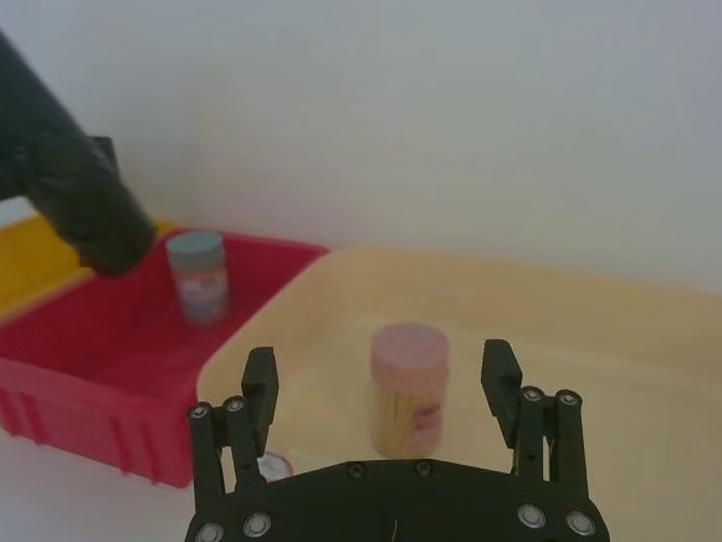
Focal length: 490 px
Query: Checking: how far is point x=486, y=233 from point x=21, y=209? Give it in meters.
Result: Straight line: 0.565 meters.
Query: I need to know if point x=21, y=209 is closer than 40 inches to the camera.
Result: Yes
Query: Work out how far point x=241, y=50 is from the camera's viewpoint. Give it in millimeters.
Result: That's 432 millimeters.
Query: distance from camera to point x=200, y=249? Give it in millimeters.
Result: I'd estimate 434 millimeters.
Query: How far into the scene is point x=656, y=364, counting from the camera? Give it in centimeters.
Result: 39.0 centimeters, roughly.
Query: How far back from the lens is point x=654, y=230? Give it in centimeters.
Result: It's roughly 38.4 centimeters from the lens.
